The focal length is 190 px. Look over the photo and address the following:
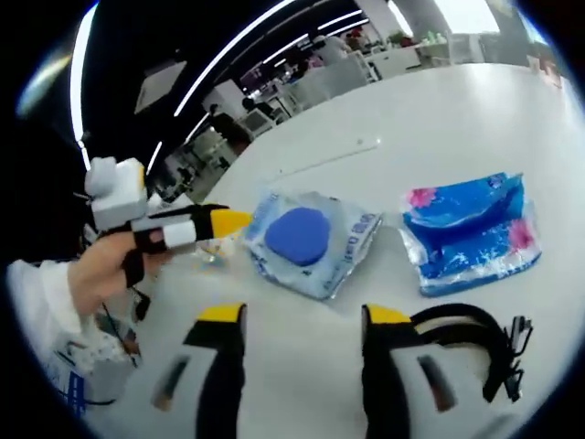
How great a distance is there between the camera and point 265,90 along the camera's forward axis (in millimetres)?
2851

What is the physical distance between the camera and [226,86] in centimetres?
424.9

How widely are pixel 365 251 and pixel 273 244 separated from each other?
0.129m

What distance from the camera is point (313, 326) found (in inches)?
6.30

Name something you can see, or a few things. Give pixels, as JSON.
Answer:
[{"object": "blue floral packet", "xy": [471, 232]}]

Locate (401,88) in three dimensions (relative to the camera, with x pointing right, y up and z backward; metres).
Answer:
(0.316, 0.421, -0.433)

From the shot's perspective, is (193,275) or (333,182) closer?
(333,182)

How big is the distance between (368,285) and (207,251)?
0.835 ft

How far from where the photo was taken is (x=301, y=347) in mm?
151

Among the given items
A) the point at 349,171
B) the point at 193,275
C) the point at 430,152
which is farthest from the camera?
the point at 193,275

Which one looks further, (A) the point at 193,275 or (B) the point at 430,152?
(A) the point at 193,275

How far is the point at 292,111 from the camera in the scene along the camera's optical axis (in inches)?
132.96

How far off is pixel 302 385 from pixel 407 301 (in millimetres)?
115

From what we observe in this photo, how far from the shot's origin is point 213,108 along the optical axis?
9.285 ft

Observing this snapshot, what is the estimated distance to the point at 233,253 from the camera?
317 mm

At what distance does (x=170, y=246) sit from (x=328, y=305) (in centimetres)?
16.1

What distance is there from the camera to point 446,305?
0.097 metres

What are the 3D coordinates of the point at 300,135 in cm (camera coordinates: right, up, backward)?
(-0.3, 27.8, -57.7)
